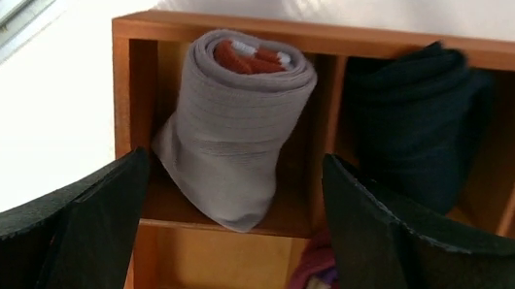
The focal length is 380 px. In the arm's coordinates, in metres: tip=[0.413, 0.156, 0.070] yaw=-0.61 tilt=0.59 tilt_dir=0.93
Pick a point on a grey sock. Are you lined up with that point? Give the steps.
Grey sock: at (219, 144)
Spot straight below the gripper: (234, 160)
Error right in the picture ≈ -0.006 m
Error up in the picture ≈ 0.008 m
Picture right, in the arm's axes = (cos(yaw), sin(yaw)) = (cos(-0.61), sin(-0.61)) = (0.820, -0.573)
Picture up, in the arm's axes = (-sin(yaw), cos(yaw)) = (0.573, 0.820)
Move = error right · picture right + error up · picture up = -0.006 · (0.820, -0.573) + 0.008 · (0.573, 0.820) = (0.000, 0.010) m
New position = tip + move = (0.413, 0.156) + (0.000, 0.010) = (0.413, 0.166) m
Length of the move = √(0.000² + 0.010²) = 0.010 m
Lined up (within 0.02 m)? 0.010 < 0.02, so yes
